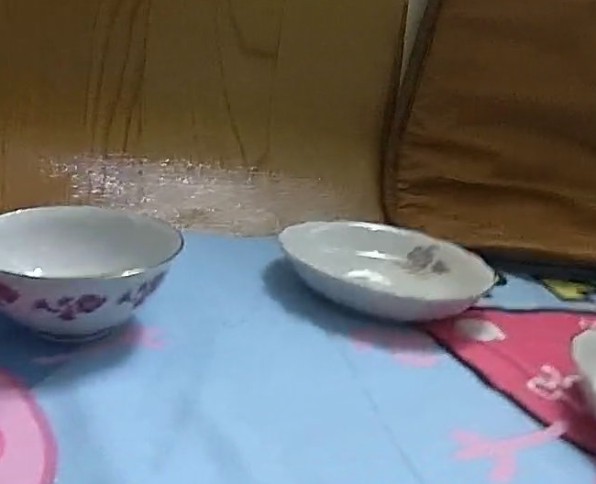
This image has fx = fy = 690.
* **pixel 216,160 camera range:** 46.3 cm
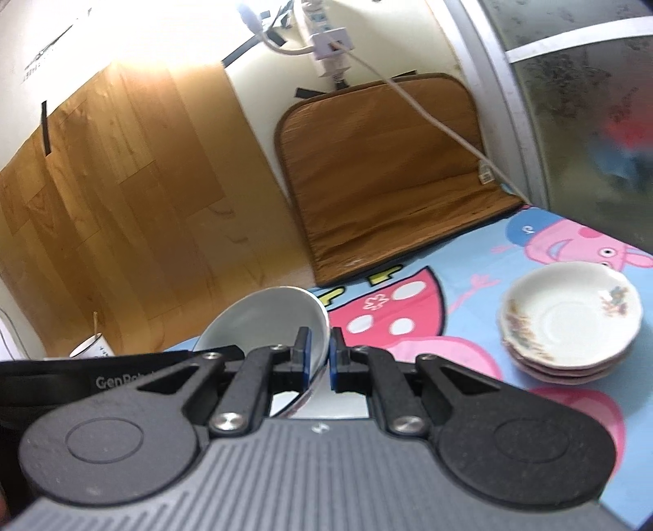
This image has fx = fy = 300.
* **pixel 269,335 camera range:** 16.9 cm
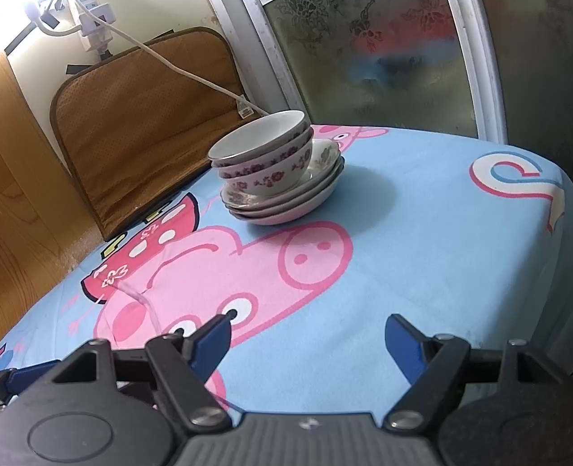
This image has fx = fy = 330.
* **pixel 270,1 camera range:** 53.5 cm
